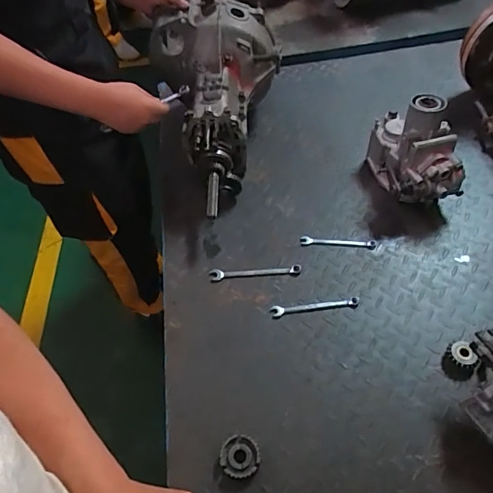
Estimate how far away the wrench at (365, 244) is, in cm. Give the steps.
Opposite edges: (299, 240), (375, 242)
True size parallel to the image plane ≈ 15.3 cm
Size in pixels = sqrt((375 - 299)^2 + (242 - 240)^2) = 76 px
Focal length ≈ 430 px
Depth = focal length * true size / size in pixels = 430 * 15.3 / 76 = 86.6 cm
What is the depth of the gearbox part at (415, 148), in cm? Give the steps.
Opposite edges: (418, 94), (418, 203)
True size parallel to the image plane ≈ 22.4 cm
Size in pixels = 203 - 94 = 109 px
Depth = focal length * true size / size in pixels = 430 * 22.4 / 109 = 88.4 cm
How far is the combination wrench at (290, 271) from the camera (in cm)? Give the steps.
Opposite edges: (209, 276), (301, 270)
True size parallel to the image plane ≈ 17.7 cm
Size in pixels = sqrt((301 - 209)^2 + (276 - 270)^2) = 92 px
Depth = focal length * true size / size in pixels = 430 * 17.7 / 92 = 82.7 cm
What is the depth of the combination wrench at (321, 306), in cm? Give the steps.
Opposite edges: (270, 312), (359, 302)
True size parallel to the image plane ≈ 16.1 cm
Size in pixels = sqrt((359 - 270)^2 + (312 - 302)^2) = 90 px
Depth = focal length * true size / size in pixels = 430 * 16.1 / 90 = 76.9 cm
